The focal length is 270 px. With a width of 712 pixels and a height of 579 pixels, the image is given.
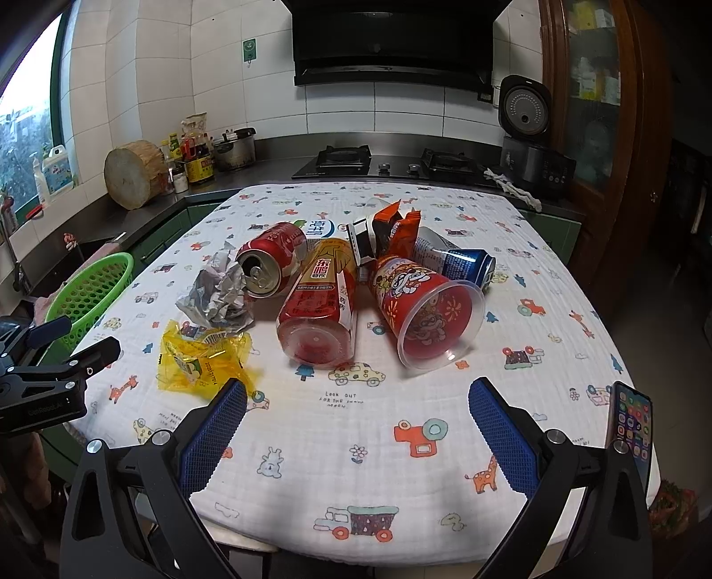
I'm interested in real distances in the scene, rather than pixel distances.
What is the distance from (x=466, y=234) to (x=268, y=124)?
3.943ft

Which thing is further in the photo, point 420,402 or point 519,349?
point 519,349

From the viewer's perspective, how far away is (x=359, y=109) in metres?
1.053

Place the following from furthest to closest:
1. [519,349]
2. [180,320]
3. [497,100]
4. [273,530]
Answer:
[497,100] > [180,320] > [519,349] > [273,530]

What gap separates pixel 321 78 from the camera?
3.019 ft

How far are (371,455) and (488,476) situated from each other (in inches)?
3.74

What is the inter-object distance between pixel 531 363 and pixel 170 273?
0.544 m

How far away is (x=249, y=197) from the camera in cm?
67.5

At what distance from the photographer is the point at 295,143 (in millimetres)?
1172

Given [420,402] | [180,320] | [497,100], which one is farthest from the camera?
[497,100]

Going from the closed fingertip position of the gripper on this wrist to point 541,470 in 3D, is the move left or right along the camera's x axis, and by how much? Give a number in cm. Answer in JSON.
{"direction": "right", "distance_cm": 5.3}

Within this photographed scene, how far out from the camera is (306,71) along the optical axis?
89.7cm

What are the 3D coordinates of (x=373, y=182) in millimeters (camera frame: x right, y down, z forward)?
(53, -342, 725)

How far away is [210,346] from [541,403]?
0.314 metres

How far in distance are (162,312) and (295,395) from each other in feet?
0.808

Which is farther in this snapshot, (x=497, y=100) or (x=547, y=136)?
(x=497, y=100)

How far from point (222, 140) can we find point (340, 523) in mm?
1350

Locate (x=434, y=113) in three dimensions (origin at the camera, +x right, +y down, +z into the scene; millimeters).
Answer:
(375, -891, 1022)

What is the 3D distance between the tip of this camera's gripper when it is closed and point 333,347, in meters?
0.103

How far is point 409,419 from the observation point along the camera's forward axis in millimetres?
210

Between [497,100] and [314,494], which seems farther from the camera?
[497,100]

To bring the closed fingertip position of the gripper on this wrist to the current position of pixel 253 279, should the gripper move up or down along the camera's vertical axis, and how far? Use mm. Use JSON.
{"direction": "up", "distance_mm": 62}

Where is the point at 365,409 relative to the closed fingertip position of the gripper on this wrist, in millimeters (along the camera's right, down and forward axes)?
(7, 53, 90)

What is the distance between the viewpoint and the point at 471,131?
1047mm

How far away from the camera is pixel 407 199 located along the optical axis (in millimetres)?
606

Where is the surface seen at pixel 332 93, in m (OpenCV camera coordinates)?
(-0.107, -0.983, 1.009)

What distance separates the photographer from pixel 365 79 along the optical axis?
0.919 meters
